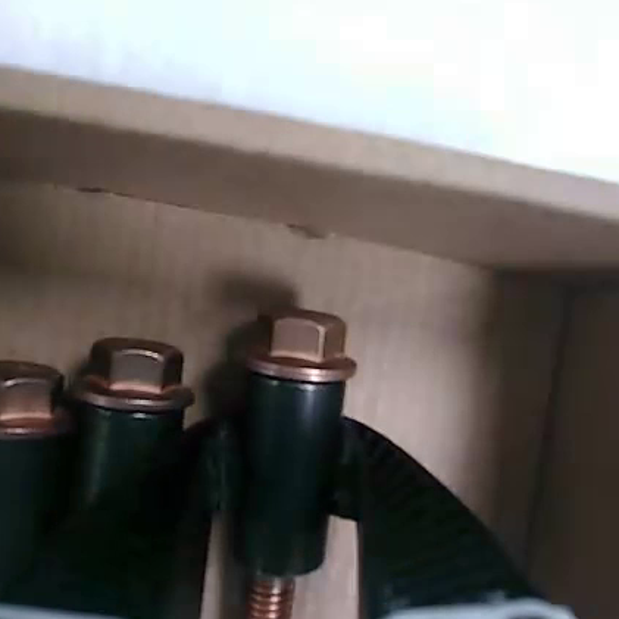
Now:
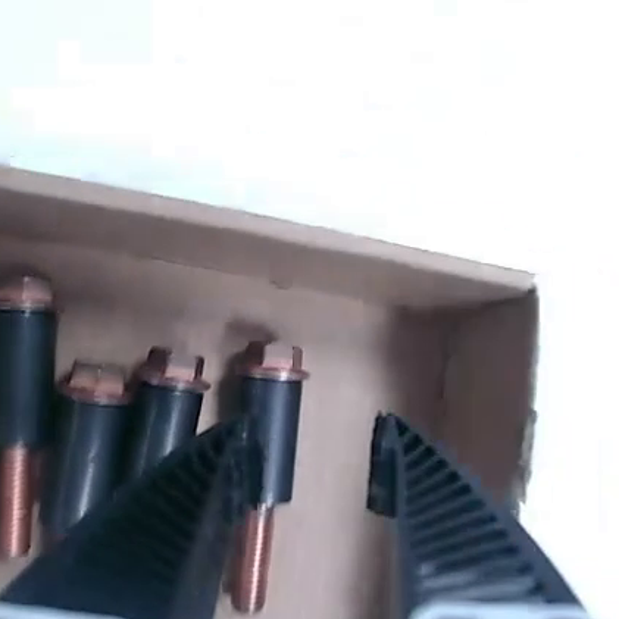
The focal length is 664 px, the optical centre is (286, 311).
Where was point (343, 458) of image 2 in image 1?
hidden
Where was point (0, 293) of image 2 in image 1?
out of view
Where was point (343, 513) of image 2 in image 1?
hidden
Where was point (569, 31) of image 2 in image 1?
out of view
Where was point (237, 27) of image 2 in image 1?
out of view
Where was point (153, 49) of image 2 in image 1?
out of view
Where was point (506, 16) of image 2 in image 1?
out of view
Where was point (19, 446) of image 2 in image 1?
out of view
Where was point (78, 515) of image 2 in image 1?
out of view
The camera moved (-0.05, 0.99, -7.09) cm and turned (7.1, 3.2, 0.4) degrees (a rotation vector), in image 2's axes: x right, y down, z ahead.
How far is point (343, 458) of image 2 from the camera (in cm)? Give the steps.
Match in image 1: hidden, so can't triangulate
Estimated depth ≈ 19.5 cm
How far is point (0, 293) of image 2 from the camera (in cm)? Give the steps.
Match in image 1: out of view, so can't triangulate
Estimated depth ≈ 17.3 cm
